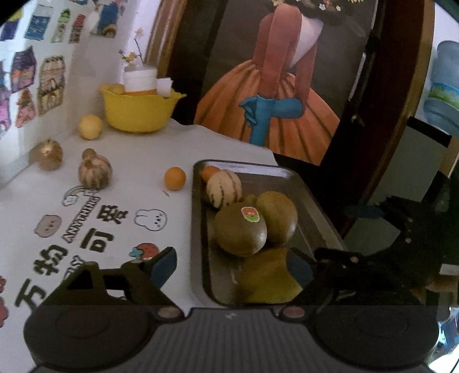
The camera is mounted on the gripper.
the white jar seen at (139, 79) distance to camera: 38.8 cm
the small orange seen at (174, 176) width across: 3.2 cm
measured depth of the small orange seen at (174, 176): 29.7 cm
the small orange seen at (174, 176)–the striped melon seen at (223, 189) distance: 7.7 cm
